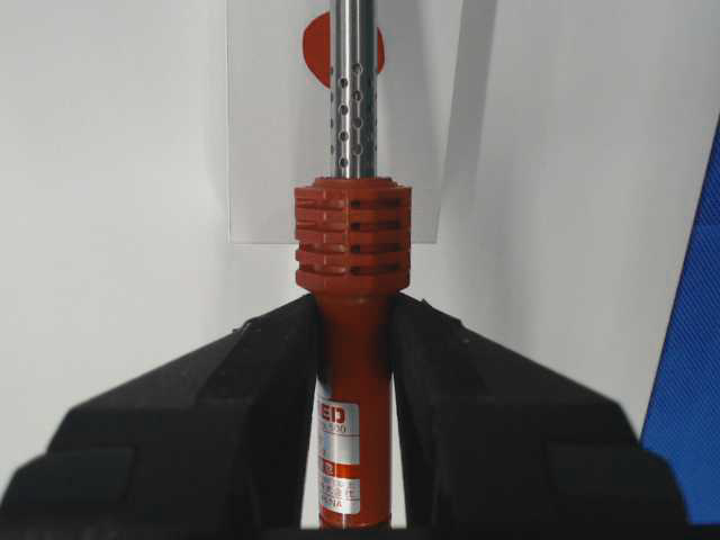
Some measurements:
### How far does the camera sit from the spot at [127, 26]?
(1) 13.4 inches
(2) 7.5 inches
(2) 7.5 inches

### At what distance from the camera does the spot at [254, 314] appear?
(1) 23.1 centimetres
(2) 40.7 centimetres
(1) 23.1 centimetres

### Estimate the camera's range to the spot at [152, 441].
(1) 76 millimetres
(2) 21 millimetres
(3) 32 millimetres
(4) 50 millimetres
(1) 76 millimetres

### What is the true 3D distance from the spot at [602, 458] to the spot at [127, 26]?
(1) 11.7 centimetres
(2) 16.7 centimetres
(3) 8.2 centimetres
(2) 16.7 centimetres

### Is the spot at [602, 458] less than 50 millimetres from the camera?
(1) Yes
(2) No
(2) No

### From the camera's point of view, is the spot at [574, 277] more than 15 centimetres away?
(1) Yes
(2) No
(1) Yes

